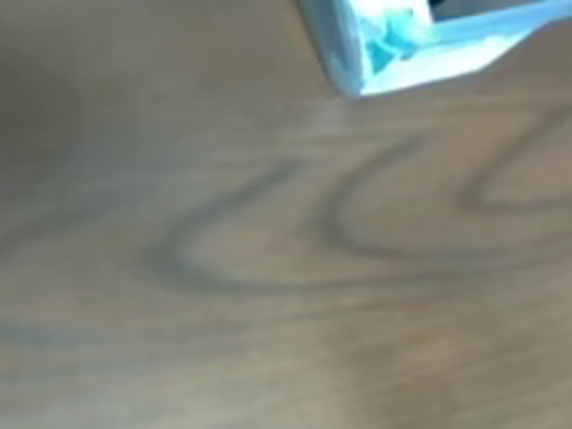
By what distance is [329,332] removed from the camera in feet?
1.549

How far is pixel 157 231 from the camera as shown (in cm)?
45.9

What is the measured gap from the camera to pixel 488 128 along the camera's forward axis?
1.785 feet

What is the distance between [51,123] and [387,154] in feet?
0.641

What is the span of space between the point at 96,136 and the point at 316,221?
131 mm

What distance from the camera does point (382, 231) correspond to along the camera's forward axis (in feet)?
1.641

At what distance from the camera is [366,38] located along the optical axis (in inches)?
19.29

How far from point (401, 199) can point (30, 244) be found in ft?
0.699

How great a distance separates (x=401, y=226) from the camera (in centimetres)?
50.5

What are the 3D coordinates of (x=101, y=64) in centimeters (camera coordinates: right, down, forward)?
(-10.3, -8.3, 47.8)

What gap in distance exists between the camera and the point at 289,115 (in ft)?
1.654

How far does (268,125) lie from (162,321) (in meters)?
0.130

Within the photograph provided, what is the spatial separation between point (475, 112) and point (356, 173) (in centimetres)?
9.4

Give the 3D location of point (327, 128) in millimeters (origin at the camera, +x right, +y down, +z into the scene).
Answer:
(23, -50, 509)

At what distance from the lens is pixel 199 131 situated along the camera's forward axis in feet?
1.588

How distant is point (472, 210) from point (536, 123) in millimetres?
80

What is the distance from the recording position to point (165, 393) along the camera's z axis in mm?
436

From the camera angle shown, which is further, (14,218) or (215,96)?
(215,96)

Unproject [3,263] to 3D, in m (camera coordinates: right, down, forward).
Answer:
(-0.144, 0.025, 0.430)

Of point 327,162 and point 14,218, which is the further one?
point 327,162
